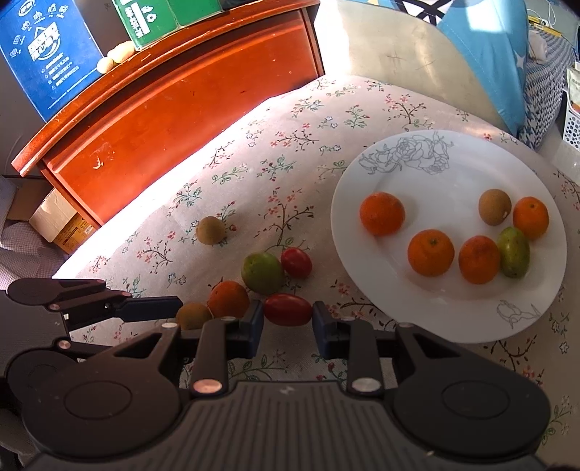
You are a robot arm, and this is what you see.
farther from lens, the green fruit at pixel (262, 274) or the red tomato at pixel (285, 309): The green fruit.
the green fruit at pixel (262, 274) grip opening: 2.9 centimeters.
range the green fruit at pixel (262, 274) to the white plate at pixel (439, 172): 17.6 centimeters.
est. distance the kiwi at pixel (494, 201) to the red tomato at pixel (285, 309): 16.7 centimeters.
